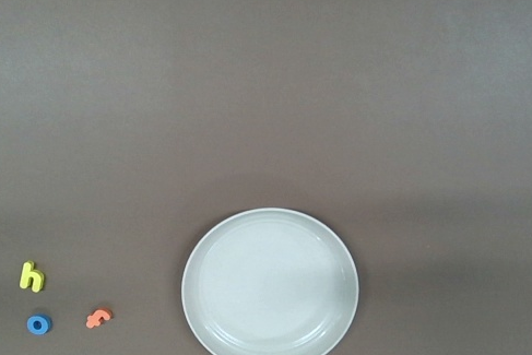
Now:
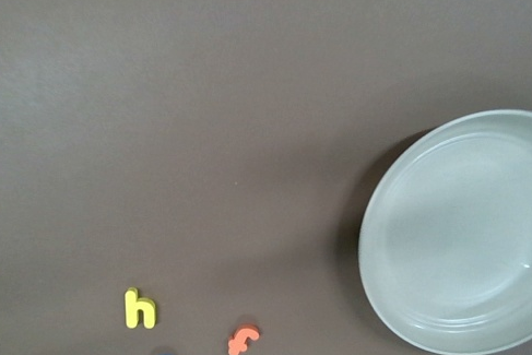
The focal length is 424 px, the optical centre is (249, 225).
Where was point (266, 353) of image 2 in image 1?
[112, 331]
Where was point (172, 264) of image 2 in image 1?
[61, 252]
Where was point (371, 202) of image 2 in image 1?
[197, 247]
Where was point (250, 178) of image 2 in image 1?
[127, 209]
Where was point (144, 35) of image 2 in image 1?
[77, 99]
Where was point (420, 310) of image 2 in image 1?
[225, 331]
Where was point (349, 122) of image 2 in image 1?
[200, 190]
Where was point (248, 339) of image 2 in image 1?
[102, 318]
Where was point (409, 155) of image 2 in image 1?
[230, 223]
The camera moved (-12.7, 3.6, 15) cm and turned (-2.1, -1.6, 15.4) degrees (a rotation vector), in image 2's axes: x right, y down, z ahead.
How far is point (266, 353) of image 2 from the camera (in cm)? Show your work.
Same point in image 1: (112, 331)
Lens distortion: small
Without the rotation = (112, 331) rotated by (2.1, 1.6, -15.4) degrees = (156, 344)
Shift in x = 156 − 266 = -110 px
Pixels from centre = 156 − 249 = -93 px
Depth = (focal length × move right − pixels from centre × move ahead) / shift = (424 × (-12.7) − (-93) × 15) / (-110) = (-5384.8 − (-1395)) / (-110) = -3989.8 / (-110) = 36.3 cm
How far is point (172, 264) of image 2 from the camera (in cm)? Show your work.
Same point in image 1: (61, 252)
Lens distortion: small
Without the rotation = (61, 252) rotated by (2.1, 1.6, -15.4) degrees = (87, 283)
Shift in x = 87 − 172 = -85 px
Pixels from centre = 87 − 249 = -162 px
Depth = (focal length × move right − pixels from centre × move ahead) / shift = (424 × (-12.7) − (-162) × 15) / (-85) = (-5384.8 − (-2430)) / (-85) = -2954.8 / (-85) = 34.8 cm
